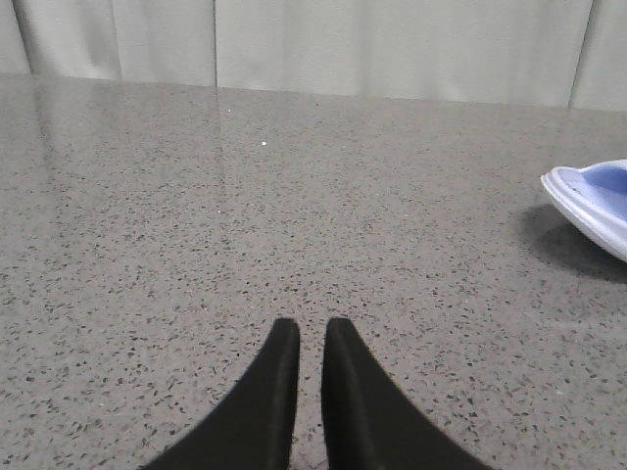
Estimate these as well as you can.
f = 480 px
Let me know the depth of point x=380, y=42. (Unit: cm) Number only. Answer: 57.7
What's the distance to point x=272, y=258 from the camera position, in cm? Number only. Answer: 27.3
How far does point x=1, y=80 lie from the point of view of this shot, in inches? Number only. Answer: 22.8
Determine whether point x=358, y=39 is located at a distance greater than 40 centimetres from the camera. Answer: yes
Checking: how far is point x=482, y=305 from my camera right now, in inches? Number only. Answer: 9.7
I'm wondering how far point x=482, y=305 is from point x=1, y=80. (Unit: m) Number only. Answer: 0.602
